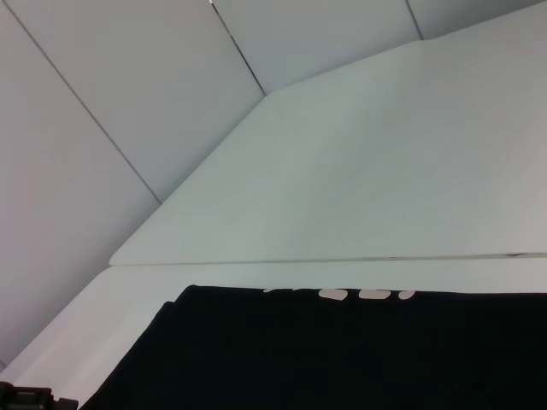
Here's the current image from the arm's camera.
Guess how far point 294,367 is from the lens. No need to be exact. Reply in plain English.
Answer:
It's 18 in away.
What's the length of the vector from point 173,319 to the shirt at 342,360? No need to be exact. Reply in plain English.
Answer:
10 in or so.
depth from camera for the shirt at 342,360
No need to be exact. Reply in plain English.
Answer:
Looks like 17 in.
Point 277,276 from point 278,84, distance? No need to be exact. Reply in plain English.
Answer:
About 29 in, straight-line.
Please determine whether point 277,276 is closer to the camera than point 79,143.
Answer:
Yes.
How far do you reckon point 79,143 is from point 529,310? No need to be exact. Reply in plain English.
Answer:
My estimate is 31 in.
